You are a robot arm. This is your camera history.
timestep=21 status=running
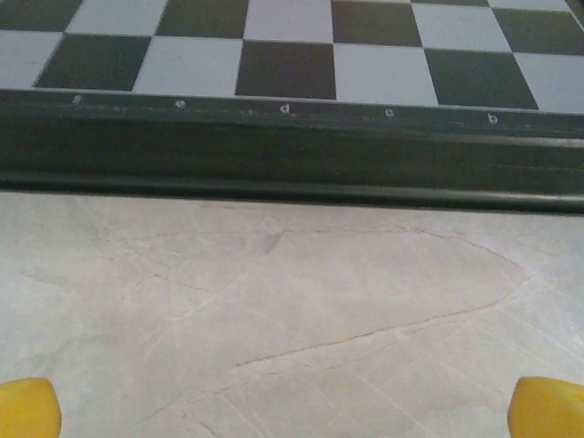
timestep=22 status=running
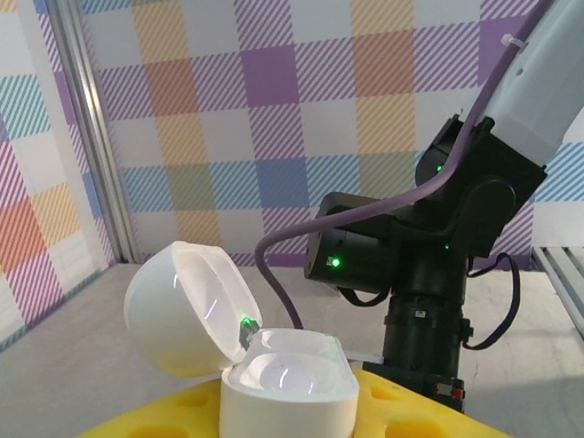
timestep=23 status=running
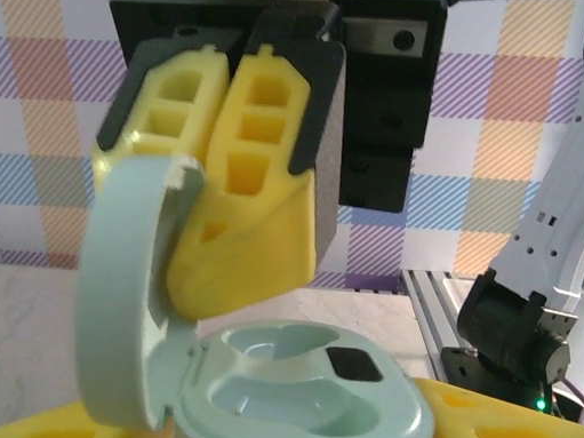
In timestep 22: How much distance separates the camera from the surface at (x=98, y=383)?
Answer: The picture puts the surface at (x=98, y=383) at a depth of 50.0 cm.
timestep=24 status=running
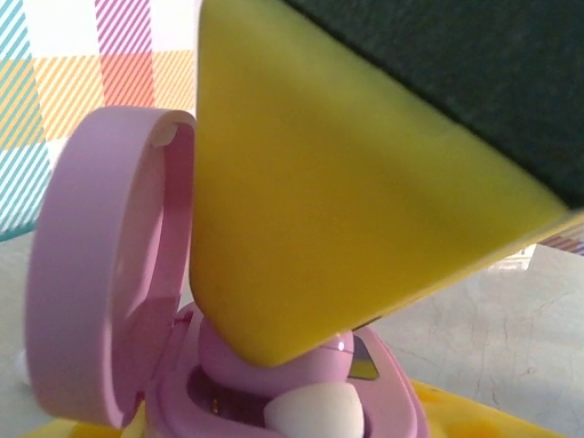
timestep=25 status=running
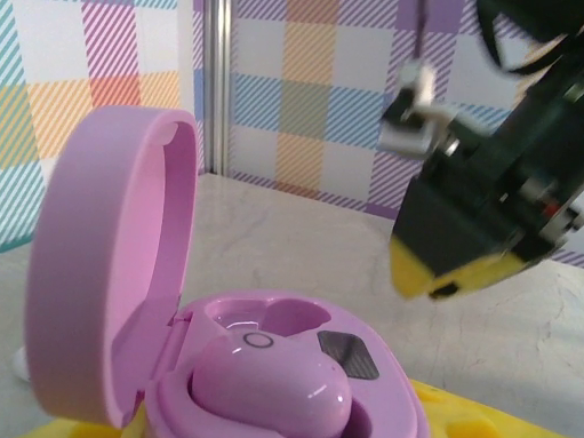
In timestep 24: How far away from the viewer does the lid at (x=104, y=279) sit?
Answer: The camera sees the lid at (x=104, y=279) at a depth of 4.5 cm.
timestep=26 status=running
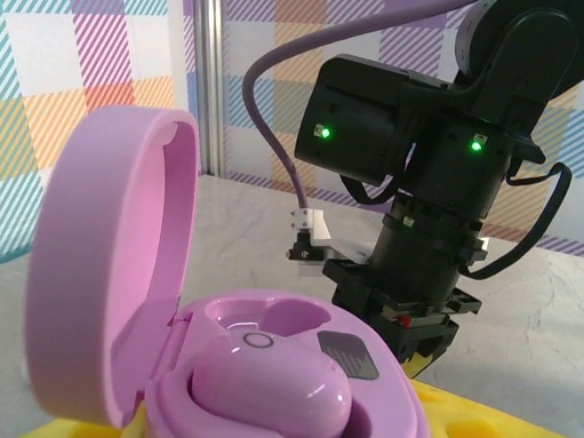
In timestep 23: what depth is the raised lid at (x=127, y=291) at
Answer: The raised lid at (x=127, y=291) sits 5.9 cm from the camera.
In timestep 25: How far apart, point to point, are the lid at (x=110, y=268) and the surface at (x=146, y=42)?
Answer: A string stretched from the lid at (x=110, y=268) to the surface at (x=146, y=42) would measure 68.3 cm.
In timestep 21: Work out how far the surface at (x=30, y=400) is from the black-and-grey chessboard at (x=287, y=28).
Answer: Between the surface at (x=30, y=400) and the black-and-grey chessboard at (x=287, y=28), the distance is 18.1 cm.
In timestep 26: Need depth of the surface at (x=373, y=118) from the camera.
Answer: The surface at (x=373, y=118) lies at roughly 26.1 cm from the camera.
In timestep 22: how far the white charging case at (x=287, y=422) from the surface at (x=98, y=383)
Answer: Going straight from the white charging case at (x=287, y=422) to the surface at (x=98, y=383) covers 51.7 cm.
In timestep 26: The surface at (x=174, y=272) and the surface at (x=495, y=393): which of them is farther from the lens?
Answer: Checking the surface at (x=174, y=272) against the surface at (x=495, y=393), the farther from the camera turns out to be the surface at (x=495, y=393).
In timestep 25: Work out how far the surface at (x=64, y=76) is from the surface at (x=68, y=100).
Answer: The straight-line distance between the surface at (x=64, y=76) and the surface at (x=68, y=100) is 2.8 cm.
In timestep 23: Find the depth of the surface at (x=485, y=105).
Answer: The surface at (x=485, y=105) has a depth from the camera of 65.8 cm.
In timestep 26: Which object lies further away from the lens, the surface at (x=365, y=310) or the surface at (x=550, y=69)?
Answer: In terms of distance to the camera, between the surface at (x=365, y=310) and the surface at (x=550, y=69) the larger belongs to the surface at (x=365, y=310).
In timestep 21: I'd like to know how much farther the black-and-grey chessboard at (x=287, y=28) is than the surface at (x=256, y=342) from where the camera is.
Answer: Taking the surface at (x=256, y=342) as the reference, the black-and-grey chessboard at (x=287, y=28) is farther away by 5.3 cm.
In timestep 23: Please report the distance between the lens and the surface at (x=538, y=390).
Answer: The distance from the camera to the surface at (x=538, y=390) comes out to 39.3 cm.
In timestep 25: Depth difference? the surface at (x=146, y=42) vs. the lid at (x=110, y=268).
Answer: How much farther the surface at (x=146, y=42) is than the lid at (x=110, y=268) from the camera: 60.2 cm.
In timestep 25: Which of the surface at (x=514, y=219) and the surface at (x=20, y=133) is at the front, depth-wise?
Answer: Between the surface at (x=514, y=219) and the surface at (x=20, y=133), the one that comes first in depth is the surface at (x=514, y=219).
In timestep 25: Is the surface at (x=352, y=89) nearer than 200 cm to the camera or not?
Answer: yes
